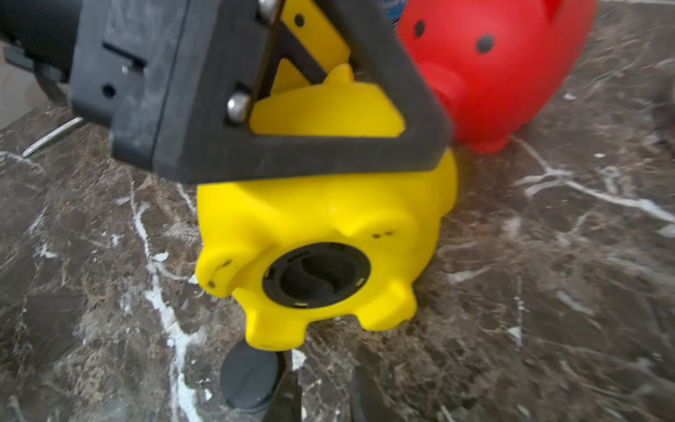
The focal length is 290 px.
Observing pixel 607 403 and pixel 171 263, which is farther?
pixel 171 263

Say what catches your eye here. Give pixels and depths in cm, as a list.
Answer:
- black round plug (248,382): 14.7 cm
- yellow piggy bank (315,214): 9.8 cm

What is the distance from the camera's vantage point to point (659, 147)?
19.0 cm

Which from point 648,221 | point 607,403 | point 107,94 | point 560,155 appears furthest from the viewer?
point 560,155

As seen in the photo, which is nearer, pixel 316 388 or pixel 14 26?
pixel 14 26

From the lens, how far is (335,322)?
6.38 inches

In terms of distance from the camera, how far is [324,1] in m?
0.073

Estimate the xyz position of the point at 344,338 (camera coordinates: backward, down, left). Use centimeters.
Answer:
(-15.7, 6.5, -0.4)

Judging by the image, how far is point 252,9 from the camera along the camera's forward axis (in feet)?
0.203

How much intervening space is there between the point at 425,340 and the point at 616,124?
0.627ft

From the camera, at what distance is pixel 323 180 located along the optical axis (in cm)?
9.8

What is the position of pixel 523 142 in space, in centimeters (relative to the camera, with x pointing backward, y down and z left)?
(-21.0, -4.4, -12.9)

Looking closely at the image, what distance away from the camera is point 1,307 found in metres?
0.213

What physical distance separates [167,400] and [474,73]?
23.3 centimetres

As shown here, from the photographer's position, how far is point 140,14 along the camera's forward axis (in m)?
0.064

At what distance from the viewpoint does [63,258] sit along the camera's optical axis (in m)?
0.229

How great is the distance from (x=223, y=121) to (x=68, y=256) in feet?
0.860

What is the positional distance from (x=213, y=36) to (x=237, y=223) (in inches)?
2.12
